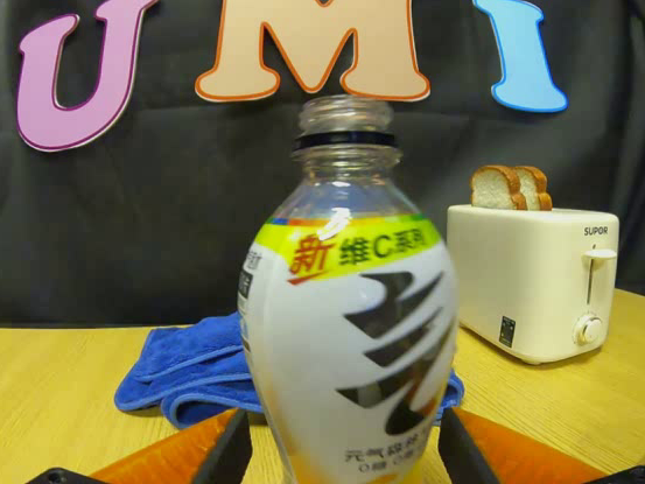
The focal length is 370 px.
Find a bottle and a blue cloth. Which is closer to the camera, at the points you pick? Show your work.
Bottle: at (350, 278), depth ≈ 7.9 cm
Blue cloth: at (189, 374), depth ≈ 26.0 cm
Compare the depths: 7.9 < 26.0
Closer: bottle
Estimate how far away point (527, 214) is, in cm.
32.4
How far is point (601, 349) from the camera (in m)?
0.336
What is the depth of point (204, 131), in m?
0.467
